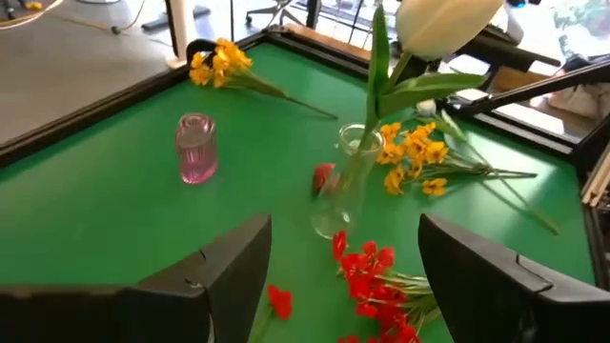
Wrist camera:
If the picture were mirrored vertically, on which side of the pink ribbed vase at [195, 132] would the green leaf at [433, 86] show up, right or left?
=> right
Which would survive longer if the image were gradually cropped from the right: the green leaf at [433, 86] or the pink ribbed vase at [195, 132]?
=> the pink ribbed vase
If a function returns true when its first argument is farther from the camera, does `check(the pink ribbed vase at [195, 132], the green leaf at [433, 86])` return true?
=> yes
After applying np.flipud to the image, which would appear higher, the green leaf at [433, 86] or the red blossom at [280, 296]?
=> the red blossom
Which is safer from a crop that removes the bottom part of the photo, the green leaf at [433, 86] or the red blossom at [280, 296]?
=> the green leaf
